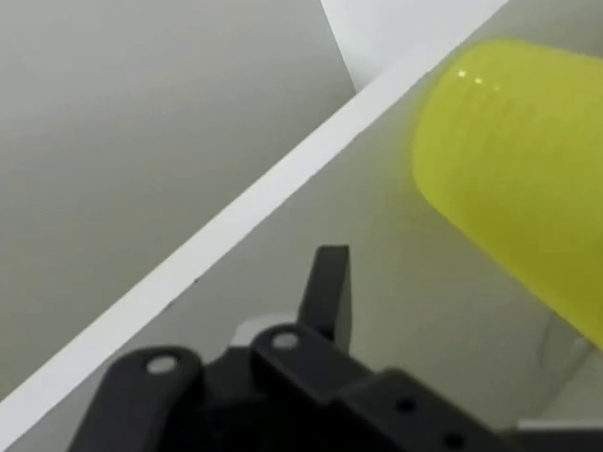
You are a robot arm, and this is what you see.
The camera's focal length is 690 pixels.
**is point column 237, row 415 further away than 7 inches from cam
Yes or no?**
no

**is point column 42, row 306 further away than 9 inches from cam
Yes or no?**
yes

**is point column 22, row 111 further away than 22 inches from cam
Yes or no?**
no

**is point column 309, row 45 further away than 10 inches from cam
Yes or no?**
yes

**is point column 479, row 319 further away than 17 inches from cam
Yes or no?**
no

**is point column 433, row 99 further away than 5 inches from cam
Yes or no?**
yes

